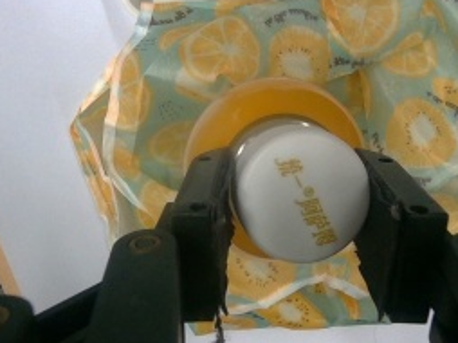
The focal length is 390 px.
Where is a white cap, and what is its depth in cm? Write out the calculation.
Position in the image: (300, 192)
Opposite edges: (235, 191), (368, 191)
Apparent size = 368 - 235 = 133 px
Real size ≈ 3.1 cm
Distance = focal length · real size / apparent size = 390 · 3.1 / 133 = 9.1 cm
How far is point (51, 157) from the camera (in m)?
0.29
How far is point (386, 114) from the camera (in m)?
0.26
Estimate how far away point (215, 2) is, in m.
0.24
